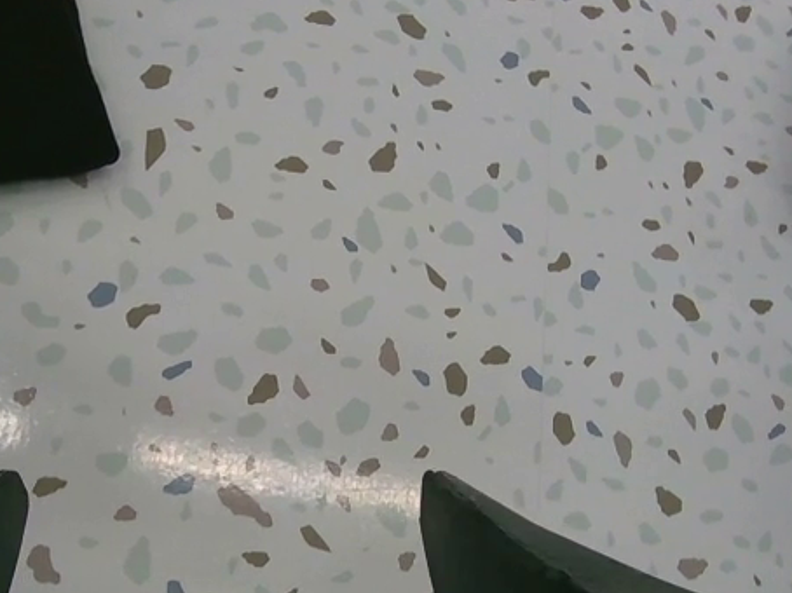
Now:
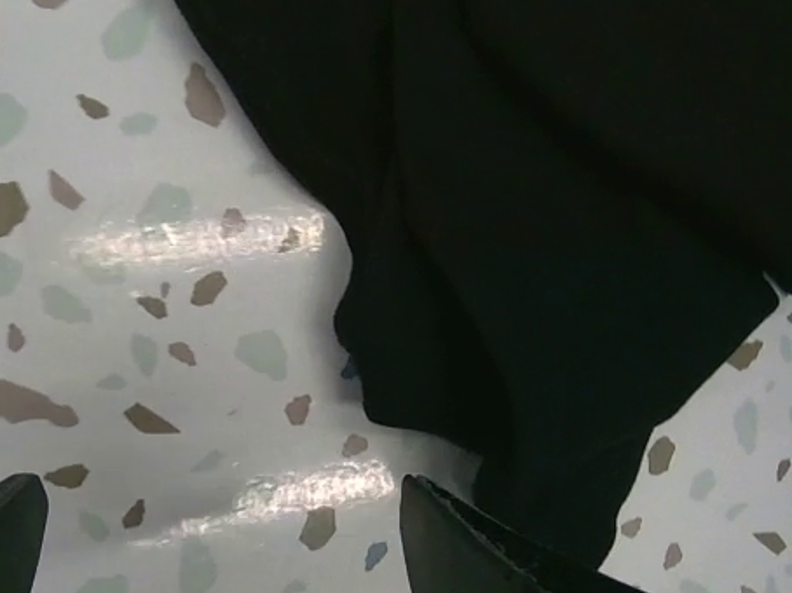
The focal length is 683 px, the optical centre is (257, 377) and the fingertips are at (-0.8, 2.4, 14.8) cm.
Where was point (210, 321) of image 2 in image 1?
[364, 488]
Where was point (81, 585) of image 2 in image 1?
out of view
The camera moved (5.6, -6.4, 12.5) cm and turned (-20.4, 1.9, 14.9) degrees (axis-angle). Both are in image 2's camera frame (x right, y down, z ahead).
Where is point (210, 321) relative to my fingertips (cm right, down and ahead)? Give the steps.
Match in image 1: (364, 488)
Lens distortion: small
Without the rotation = (364, 488) rotated by (20.4, -1.9, -14.9) degrees = (335, 216)
Disparity in x = 335 - 210 = 125 px
Pixels from centre = 335 - 257 = 78 px
Depth = (focal length · move right - pixels from centre · move ahead) / disparity = (683 · 5.6 - 78 · 12.5) / 125 = (3824.8 - 975) / 125 = 2849.8 / 125 = 22.8 cm
Right of the camera = (x - centre x) · depth / focal length = (210 - 257) · 22.8 / 683 = -1.6 cm
Down from the camera = (y - centre y) · depth / focal length = (321 - 377) · 22.8 / 683 = -1.9 cm
From the fingertips = (right, down, depth) - fingertips = (-1.6, -1.9, 22.8) - (-0.8, 2.4, 14.8) = (-0.8, -4.3, 8.0) cm
Would closing now pinch that exact spot? no
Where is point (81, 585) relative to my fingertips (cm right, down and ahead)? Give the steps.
Match in image 1: out of view, so can't triangulate
Estimated depth ≈ 21.9 cm
Right of the camera = (x - centre x) · depth / focal length = (81 - 257) · 21.9 / 683 = -5.6 cm
Down from the camera = (y - centre y) · depth / focal length = (585 - 377) · 21.9 / 683 = 6.7 cm
From the fingertips = (right, down, depth) - fingertips = (-5.6, 6.7, 21.9) - (-0.8, 2.4, 14.8) = (-4.8, 4.3, 7.1) cm
Would closing now pinch that exact spot? no
